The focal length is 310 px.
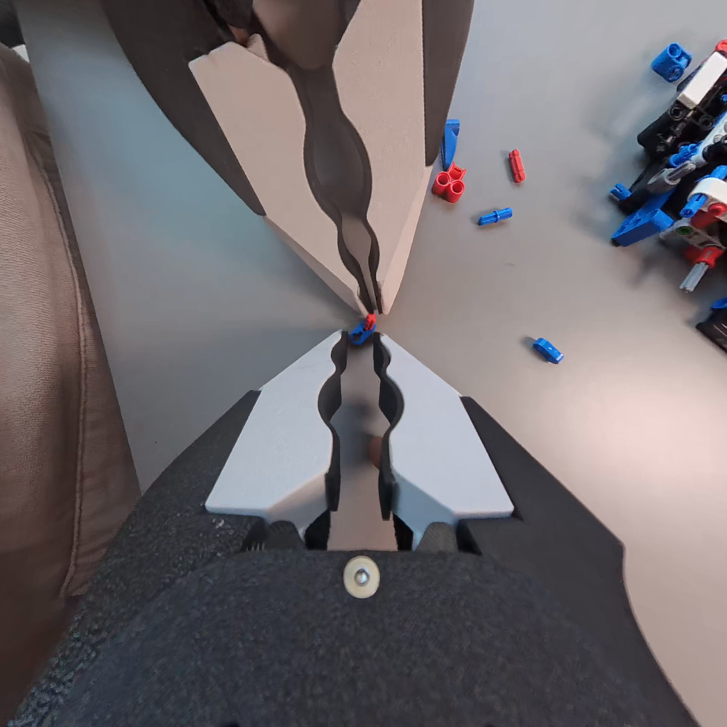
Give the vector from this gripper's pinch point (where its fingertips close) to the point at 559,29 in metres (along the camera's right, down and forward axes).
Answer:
(0.102, -0.159, 0.006)

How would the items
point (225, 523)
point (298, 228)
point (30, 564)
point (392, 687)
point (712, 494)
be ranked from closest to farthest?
point (392, 687) < point (225, 523) < point (298, 228) < point (30, 564) < point (712, 494)

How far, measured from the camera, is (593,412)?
0.159m

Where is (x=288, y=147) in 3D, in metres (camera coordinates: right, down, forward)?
(-0.023, -0.067, 0.094)

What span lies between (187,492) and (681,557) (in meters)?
0.236

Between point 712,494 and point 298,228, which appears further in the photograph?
point 712,494

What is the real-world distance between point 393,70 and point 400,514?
0.118 metres

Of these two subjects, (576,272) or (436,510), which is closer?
(436,510)

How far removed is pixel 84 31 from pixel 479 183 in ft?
0.690

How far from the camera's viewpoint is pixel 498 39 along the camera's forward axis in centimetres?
15.8

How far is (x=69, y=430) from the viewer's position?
0.463 feet

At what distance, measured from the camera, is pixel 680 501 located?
16.0cm

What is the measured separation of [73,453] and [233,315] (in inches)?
3.84

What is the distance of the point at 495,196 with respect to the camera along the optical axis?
0.518 feet

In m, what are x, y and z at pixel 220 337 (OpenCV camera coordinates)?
(-0.072, -0.013, 0.153)

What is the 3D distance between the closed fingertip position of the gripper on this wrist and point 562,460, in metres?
0.122

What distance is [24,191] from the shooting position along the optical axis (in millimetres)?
129

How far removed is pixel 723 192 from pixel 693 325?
0.216 feet

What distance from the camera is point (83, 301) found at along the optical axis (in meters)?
0.148

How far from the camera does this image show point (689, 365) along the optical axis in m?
0.160

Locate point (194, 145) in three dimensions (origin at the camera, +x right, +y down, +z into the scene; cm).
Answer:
(-5.1, -6.6, 9.2)

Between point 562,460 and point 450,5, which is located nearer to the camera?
point 450,5

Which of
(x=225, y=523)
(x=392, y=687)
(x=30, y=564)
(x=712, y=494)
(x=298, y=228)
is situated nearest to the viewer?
(x=392, y=687)

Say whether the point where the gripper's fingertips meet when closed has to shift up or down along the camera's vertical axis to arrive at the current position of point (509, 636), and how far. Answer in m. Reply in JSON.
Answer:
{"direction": "down", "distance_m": 0.053}

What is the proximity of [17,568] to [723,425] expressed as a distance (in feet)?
1.124

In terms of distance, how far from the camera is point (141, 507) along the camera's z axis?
6.3 cm

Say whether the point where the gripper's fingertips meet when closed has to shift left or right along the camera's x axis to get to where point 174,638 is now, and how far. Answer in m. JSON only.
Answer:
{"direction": "left", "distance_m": 0.027}
